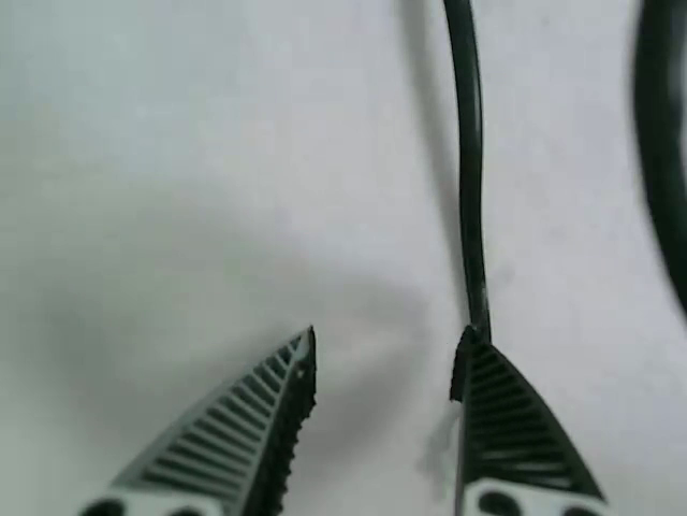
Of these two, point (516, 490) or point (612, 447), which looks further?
point (612, 447)

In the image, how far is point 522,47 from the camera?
119 millimetres

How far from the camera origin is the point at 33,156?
127 millimetres

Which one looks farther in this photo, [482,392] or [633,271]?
[633,271]

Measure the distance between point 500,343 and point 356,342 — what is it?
4.5cm

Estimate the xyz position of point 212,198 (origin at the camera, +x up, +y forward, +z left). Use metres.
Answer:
(0.015, 0.133, 0.034)

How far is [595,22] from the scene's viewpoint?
0.117 metres

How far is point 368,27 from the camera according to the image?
0.387 feet

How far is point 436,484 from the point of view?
18.1 centimetres

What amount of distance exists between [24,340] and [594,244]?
0.171 m

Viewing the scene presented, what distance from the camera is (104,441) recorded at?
0.167 metres

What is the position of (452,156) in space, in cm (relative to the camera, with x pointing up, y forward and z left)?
(2.6, 13.2, -3.2)

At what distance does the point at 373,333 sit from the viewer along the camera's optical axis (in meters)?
0.154

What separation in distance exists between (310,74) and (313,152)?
19 millimetres

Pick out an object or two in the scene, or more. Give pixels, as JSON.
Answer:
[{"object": "black cable", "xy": [469, 215]}]

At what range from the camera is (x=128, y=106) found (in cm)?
12.3

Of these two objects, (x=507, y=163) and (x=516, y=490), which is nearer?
(x=516, y=490)

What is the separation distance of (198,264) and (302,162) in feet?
0.140
